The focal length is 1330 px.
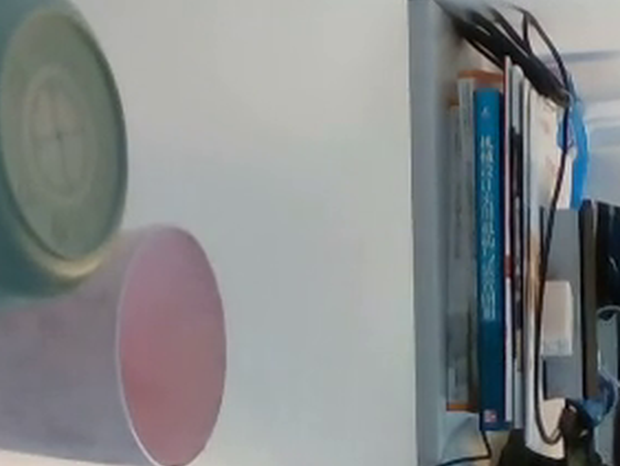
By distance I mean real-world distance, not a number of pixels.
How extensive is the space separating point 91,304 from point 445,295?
1.778 ft

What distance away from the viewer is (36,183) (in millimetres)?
209

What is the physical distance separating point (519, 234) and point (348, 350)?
200mm

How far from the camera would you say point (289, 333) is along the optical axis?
62.2 cm

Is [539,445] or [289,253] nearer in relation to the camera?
[289,253]

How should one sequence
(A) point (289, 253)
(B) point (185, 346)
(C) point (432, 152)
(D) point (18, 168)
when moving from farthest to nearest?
(C) point (432, 152) > (A) point (289, 253) > (B) point (185, 346) > (D) point (18, 168)

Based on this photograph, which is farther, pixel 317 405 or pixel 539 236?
pixel 539 236

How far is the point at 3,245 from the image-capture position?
206mm

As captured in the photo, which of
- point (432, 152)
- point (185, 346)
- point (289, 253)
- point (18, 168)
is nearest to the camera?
point (18, 168)

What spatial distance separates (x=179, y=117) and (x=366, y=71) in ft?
0.796

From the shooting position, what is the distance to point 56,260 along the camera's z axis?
215mm

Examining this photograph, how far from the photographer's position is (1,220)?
0.667ft

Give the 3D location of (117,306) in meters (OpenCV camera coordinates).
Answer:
(-0.046, 0.018, 0.327)

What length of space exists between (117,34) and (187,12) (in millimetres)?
61

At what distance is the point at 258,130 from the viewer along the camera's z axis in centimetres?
60.1

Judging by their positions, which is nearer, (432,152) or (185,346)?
(185,346)

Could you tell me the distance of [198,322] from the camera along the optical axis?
1.216 ft

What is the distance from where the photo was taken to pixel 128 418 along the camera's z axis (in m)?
0.328

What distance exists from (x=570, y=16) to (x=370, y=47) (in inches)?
8.55

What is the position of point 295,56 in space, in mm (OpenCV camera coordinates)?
(-6, -84, 650)

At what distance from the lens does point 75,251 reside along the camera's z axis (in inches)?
8.68

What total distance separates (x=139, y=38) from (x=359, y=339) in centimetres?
26.7

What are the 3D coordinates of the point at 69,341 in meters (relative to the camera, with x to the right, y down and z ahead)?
(-0.058, 0.027, 0.329)
